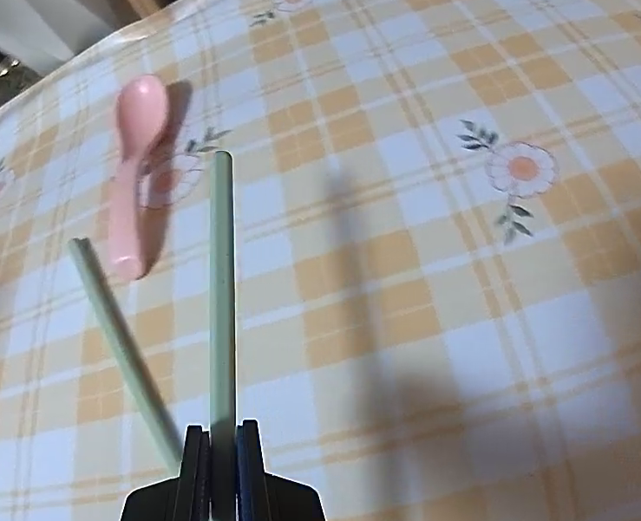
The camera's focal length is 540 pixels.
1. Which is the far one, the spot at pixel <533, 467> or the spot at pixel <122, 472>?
The spot at pixel <122, 472>.
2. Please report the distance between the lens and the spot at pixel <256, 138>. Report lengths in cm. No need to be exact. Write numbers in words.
Twenty-seven centimetres.
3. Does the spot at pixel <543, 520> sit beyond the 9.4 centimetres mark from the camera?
Yes.
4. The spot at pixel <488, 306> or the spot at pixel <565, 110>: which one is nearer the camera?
The spot at pixel <488, 306>.
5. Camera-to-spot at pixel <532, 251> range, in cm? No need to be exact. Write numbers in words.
Nineteen centimetres.
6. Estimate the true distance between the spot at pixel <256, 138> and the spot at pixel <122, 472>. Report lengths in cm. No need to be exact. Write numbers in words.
Eighteen centimetres.
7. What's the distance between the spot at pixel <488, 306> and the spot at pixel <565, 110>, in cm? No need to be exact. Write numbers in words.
Eleven centimetres.
